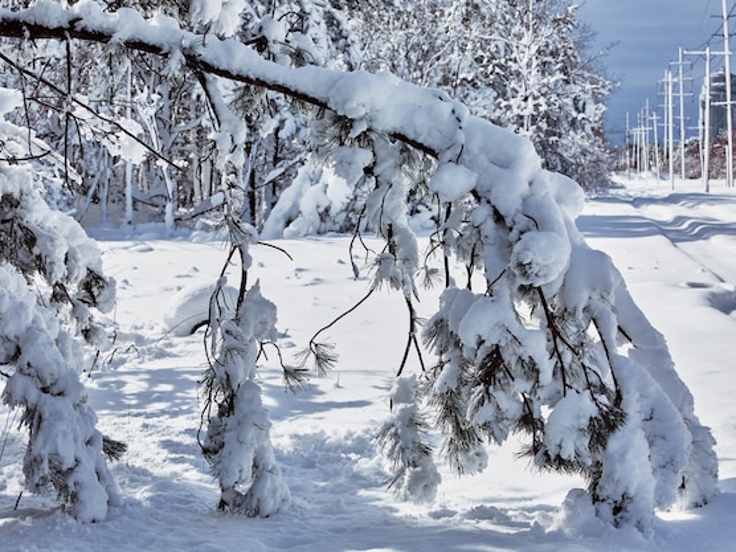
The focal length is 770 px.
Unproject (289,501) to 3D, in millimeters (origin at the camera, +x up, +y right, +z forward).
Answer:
(-1140, -399, 3892)

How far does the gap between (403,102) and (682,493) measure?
6.96 ft

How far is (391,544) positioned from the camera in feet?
10.5

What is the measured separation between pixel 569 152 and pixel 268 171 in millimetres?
11878

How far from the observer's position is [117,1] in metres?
3.45

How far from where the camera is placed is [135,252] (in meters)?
15.1

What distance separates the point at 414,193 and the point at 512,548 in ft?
5.32

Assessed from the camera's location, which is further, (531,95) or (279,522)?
(531,95)

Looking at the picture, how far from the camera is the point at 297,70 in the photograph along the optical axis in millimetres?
3165

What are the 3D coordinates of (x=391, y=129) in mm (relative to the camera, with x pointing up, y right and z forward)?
(600, 94, 3143)

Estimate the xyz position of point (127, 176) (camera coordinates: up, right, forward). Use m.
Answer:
(2.75, -6.64, 21.16)

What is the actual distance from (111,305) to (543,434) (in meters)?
2.73

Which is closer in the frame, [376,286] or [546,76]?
[376,286]

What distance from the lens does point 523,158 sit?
3122 mm

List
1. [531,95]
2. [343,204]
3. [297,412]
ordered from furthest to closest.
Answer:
[531,95] > [343,204] > [297,412]

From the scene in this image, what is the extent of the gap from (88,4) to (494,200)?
1775mm

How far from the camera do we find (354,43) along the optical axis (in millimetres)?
20778

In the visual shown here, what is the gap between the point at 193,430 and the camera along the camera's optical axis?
18.1 ft

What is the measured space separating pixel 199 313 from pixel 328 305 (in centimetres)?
182

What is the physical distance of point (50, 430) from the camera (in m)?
3.41

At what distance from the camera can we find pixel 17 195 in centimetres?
428

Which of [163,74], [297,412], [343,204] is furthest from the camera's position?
[343,204]
